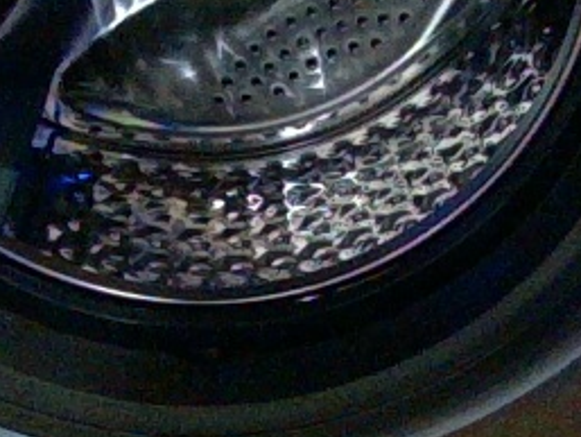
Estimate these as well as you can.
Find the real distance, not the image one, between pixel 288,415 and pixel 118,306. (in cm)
About 9.7 cm
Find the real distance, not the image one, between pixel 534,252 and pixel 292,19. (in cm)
About 23.0 cm
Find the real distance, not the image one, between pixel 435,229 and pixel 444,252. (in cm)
About 1.1 cm
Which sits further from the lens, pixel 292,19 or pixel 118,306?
Pixel 292,19
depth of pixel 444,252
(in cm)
About 40.4 cm
